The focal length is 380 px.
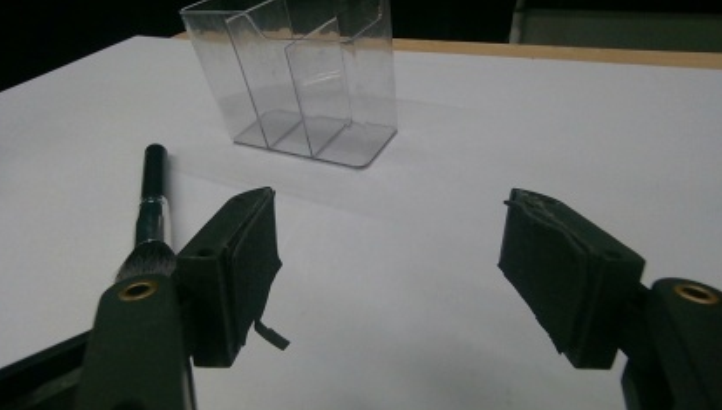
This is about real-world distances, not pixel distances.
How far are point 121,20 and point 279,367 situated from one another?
957 millimetres

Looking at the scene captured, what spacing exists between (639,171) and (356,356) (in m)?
0.195

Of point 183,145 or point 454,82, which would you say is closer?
point 183,145

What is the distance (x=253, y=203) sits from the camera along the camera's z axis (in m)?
0.091

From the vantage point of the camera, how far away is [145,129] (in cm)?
34.7

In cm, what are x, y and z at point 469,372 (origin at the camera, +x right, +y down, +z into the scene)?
(4.3, 6.6, 14.8)

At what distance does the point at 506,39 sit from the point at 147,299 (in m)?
1.754

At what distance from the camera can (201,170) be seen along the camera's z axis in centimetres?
28.3

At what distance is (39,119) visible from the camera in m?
0.393

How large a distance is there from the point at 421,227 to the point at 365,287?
4.9 cm

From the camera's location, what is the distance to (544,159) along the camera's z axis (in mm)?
241

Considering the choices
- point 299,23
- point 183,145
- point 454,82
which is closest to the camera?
point 299,23

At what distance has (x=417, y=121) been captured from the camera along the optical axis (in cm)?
29.9

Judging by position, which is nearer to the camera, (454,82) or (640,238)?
(640,238)

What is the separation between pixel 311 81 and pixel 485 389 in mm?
183

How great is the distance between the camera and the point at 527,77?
0.335 meters

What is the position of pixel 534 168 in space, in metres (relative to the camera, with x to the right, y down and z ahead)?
(0.109, -0.023, 0.237)

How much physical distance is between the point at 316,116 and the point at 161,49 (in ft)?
1.369

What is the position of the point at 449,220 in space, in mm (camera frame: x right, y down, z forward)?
(49, 9, 211)

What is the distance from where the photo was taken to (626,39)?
1330 millimetres

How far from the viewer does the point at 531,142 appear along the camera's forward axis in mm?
259

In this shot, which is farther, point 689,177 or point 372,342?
point 689,177

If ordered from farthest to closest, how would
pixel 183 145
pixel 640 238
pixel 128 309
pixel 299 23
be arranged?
pixel 183 145 → pixel 299 23 → pixel 640 238 → pixel 128 309
